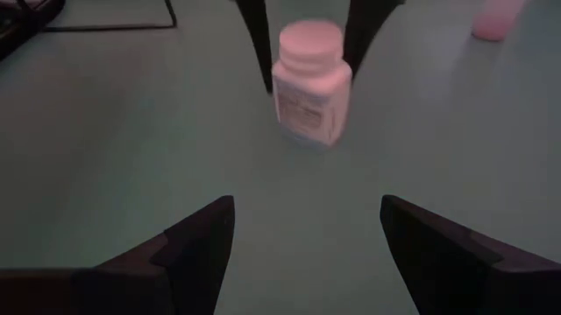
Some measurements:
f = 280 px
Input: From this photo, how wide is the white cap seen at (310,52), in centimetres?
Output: 3.9
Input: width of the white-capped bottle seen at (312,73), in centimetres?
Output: 5.3
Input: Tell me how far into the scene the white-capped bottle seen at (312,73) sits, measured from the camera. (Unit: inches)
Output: 7.0
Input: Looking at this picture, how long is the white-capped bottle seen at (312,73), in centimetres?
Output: 9.1
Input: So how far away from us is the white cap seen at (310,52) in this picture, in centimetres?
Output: 16.9
